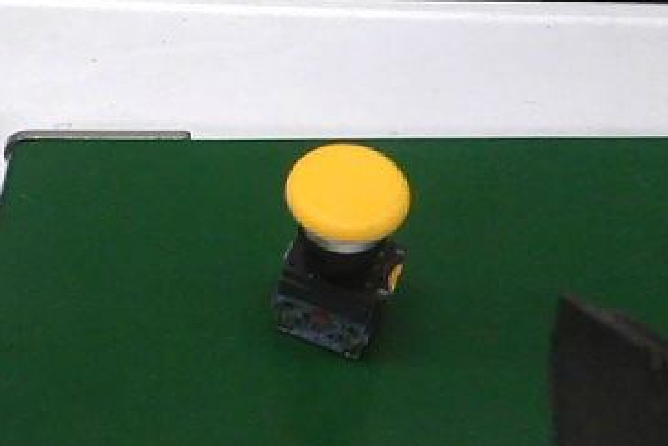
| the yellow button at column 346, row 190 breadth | 4 centimetres |
